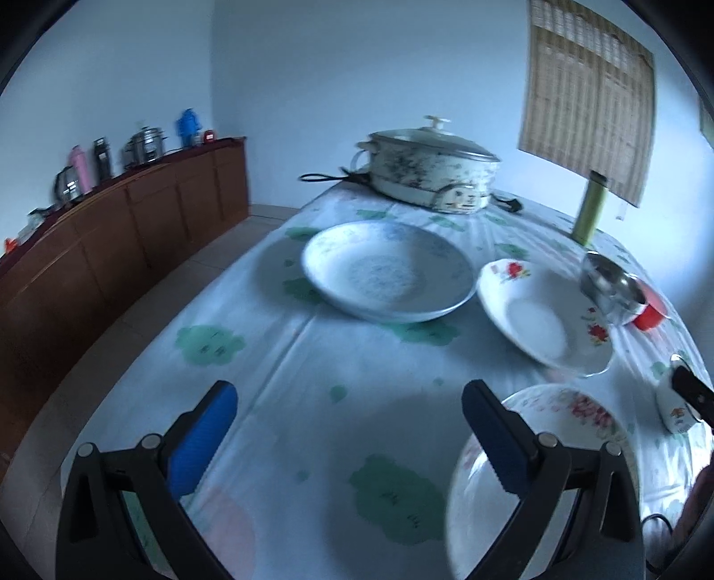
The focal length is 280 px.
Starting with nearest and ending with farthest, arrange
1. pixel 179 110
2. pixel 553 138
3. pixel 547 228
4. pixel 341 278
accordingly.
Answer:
pixel 341 278 < pixel 547 228 < pixel 553 138 < pixel 179 110

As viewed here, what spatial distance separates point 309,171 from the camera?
2026 mm

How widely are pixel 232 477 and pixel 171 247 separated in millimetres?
2022

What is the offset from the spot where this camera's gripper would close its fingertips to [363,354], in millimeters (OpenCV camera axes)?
(11, 5, 87)

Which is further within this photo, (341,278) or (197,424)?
(341,278)

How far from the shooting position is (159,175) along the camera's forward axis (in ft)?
4.314

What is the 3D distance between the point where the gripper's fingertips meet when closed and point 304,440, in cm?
6.7

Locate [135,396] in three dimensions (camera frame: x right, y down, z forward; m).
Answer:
(-0.174, 0.074, 0.163)

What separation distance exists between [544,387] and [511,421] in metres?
0.130

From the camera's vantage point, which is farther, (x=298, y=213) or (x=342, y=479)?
(x=298, y=213)

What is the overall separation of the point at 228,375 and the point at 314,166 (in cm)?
214.6

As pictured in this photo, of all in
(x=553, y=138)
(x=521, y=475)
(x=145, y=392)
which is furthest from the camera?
(x=553, y=138)

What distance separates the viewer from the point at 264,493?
0.425ft

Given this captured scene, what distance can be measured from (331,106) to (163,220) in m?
1.457

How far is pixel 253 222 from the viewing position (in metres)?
2.284

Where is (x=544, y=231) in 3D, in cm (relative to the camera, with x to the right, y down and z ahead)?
(44.2, -16.7, 48.5)

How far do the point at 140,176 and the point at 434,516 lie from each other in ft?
6.386

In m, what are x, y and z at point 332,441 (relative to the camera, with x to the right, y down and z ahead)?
(-0.011, 0.088, 0.161)

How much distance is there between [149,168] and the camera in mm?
1220

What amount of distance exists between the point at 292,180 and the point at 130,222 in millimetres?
1367

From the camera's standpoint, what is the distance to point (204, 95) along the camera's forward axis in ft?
5.486

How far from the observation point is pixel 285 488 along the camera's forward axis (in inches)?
5.28

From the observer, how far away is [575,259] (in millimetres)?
403

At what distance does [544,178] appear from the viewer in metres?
1.405

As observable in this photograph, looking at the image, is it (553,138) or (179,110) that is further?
(179,110)

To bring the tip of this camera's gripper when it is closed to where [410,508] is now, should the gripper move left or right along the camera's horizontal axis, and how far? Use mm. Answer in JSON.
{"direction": "right", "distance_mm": 37}

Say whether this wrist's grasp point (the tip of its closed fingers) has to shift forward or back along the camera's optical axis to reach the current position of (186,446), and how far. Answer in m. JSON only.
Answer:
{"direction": "back", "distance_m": 0.068}
